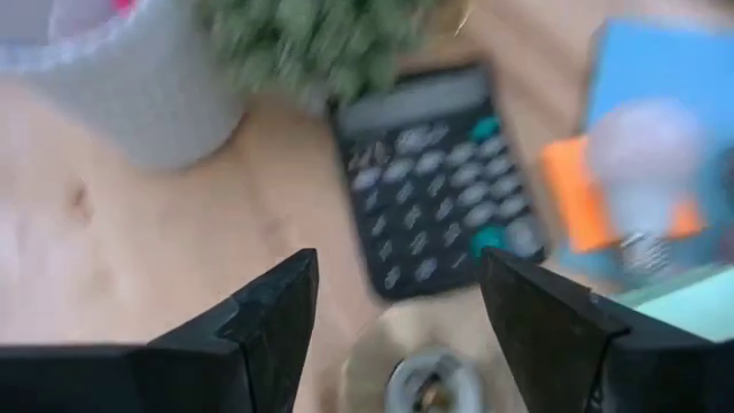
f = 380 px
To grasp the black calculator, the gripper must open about 4.4 inches.
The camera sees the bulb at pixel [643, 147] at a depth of 9.0 inches.
